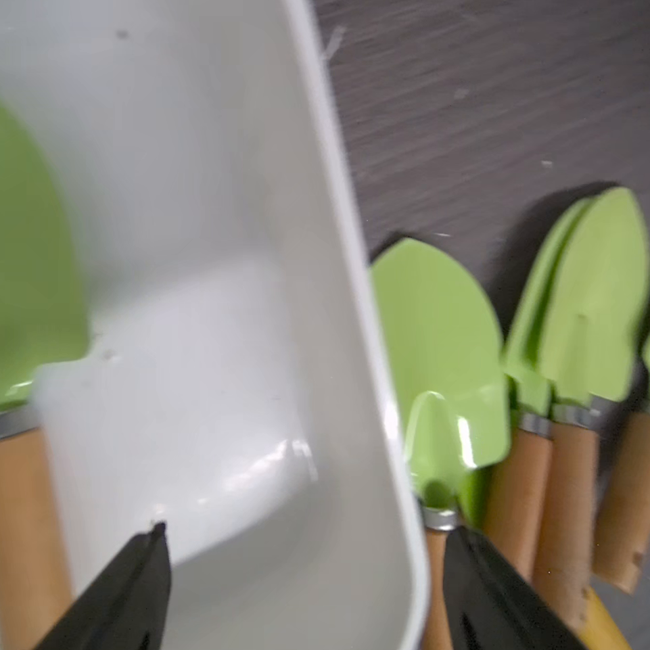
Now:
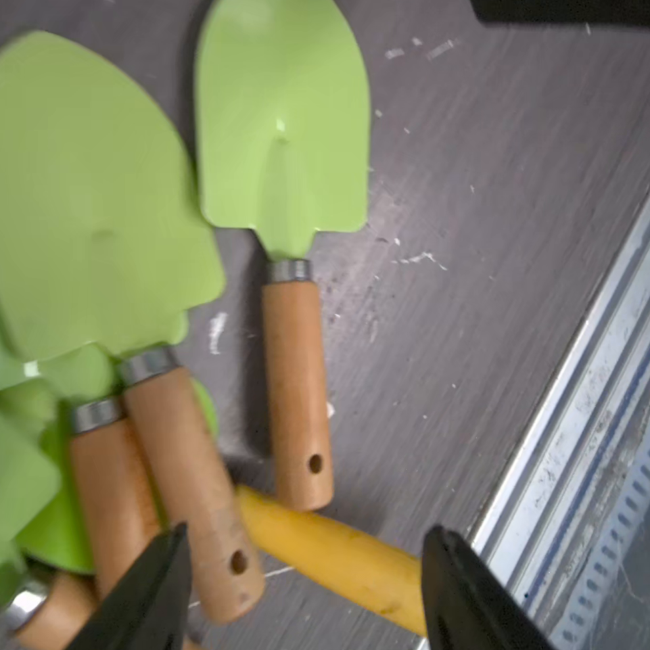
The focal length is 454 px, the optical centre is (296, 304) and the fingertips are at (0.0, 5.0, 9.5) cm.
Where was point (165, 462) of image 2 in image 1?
[567, 486]
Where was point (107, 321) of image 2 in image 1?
[563, 373]
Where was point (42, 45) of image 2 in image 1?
[624, 197]
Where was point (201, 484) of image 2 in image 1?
[585, 519]
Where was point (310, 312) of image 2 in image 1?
out of view
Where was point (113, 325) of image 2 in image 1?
[565, 377]
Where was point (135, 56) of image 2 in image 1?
out of view
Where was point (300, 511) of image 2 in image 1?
[596, 584]
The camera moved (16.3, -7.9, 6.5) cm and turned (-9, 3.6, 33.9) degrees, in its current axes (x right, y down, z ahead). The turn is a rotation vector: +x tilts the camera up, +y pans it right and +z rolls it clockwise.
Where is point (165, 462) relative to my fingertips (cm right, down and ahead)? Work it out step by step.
Match in image 1: (567, 486)
Lens distortion: small
Without the rotation = (567, 486) rotated by (9, -3.6, -33.9) degrees = (558, 246)
Shift in x = 558 - 165 = 393 px
Pixels from centre = 558 - 296 = 262 px
Depth = (focal length · move right - pixels from centre · move ahead) / shift = (454 · 16.3 - 262 · 6.5) / 393 = (7400.2 - 1703) / 393 = 5697.2 / 393 = 14.5 cm
Right of the camera ≈ -4.2 cm
Down from the camera ≈ 4.7 cm
From the fingertips = (right, down, depth) - fingertips = (-4.2, 4.7, 14.5) - (0.0, 5.0, 9.5) = (-4.2, -0.3, 5.0) cm
If I closed now, would that point be between the fingertips? no
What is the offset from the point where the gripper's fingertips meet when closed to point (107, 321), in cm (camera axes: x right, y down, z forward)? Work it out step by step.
Match in image 1: (563, 373)
Lens distortion: small
Without the rotation = (563, 373) rotated by (9, -3.6, -33.9) degrees = (504, 155)
Shift in x = 504 - 107 = 397 px
Pixels from centre = 504 - 296 = 208 px
Depth = (focal length · move right - pixels from centre · move ahead) / shift = (454 · 16.3 - 208 · 6.5) / 397 = (7400.2 - 1352) / 397 = 6048.2 / 397 = 15.2 cm
Right of the camera = (x - centre x) · depth / focal length = (107 - 296) · 15.2 / 454 = -6.3 cm
Down from the camera = (y - centre y) · depth / focal length = (321 - 304) · 15.2 / 454 = 0.6 cm
From the fingertips = (right, down, depth) - fingertips = (-6.3, 0.6, 15.2) - (0.0, 5.0, 9.5) = (-6.3, -4.4, 5.7) cm
If I closed now, would that point be between the fingertips? no
